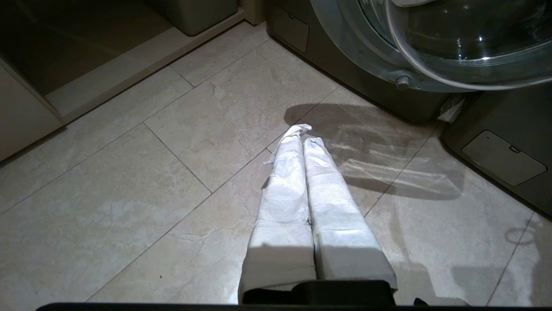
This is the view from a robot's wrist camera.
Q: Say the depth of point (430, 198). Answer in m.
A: 0.797
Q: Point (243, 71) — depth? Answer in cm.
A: 100.5
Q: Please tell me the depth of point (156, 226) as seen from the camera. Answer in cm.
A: 72.0
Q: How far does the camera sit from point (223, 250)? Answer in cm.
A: 69.9
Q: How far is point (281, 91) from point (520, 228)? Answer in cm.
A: 79.6
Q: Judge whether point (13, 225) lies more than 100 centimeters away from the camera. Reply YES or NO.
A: NO
